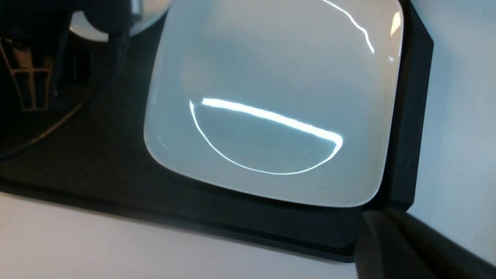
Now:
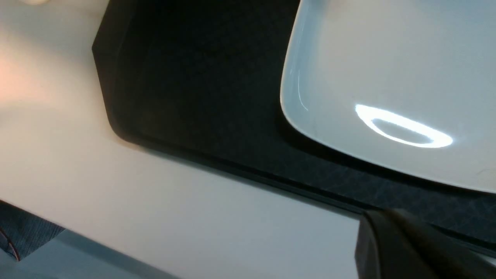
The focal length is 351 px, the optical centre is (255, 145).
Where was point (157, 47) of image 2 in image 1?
[16, 89]
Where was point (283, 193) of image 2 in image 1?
[156, 224]
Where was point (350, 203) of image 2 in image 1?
[217, 226]
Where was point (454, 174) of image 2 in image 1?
[303, 191]
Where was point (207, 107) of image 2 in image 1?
[73, 148]
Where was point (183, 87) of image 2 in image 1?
[46, 129]
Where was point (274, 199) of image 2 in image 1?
[147, 230]
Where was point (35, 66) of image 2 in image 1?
out of view
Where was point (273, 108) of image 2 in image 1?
[141, 144]
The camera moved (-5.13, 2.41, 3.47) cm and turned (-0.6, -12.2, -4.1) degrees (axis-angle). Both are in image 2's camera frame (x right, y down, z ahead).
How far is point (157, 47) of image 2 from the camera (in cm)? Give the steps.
Match in image 1: (16, 89)
Lens distortion: small
Corrected for the turn = (16, 89) rotated by (0.6, 12.2, 4.1) degrees = (117, 79)
Shift in x = 117 - 157 = -40 px
Pixels from centre = 117 - 255 = -138 px
Depth = (focal length · move right - pixels from centre · move ahead) / shift = (351 · (-5.13) - (-138) · 3.47) / (-40) = (-1800.63 - (-478.86)) / (-40) = -1321.77 / (-40) = 33.0 cm
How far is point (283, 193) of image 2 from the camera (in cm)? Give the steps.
Match in image 1: (156, 224)
Lens distortion: small
Corrected for the turn = (156, 224) rotated by (0.6, 12.2, 4.1) degrees = (228, 213)
Shift in x = 228 - 283 = -55 px
Pixels from centre = 228 - 255 = -27 px
Depth = (focal length · move right - pixels from centre · move ahead) / shift = (351 · (-5.13) - (-27) · 3.47) / (-55) = (-1800.63 - (-93.69)) / (-55) = -1706.94 / (-55) = 31.0 cm
